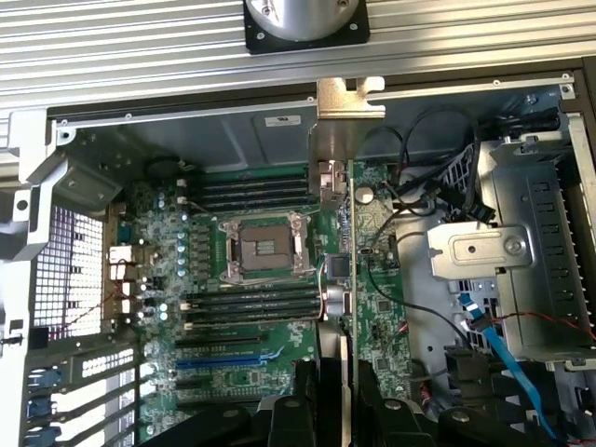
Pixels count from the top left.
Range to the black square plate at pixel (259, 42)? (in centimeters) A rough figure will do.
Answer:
47 cm.
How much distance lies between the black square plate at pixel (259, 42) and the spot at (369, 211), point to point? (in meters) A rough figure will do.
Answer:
0.26 m.
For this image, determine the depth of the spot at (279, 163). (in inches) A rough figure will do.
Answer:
16 in.
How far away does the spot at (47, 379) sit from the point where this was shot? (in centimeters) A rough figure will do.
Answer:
27 cm.
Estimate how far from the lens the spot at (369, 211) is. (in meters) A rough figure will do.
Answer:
0.41 m.
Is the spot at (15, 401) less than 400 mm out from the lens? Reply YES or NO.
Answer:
YES.
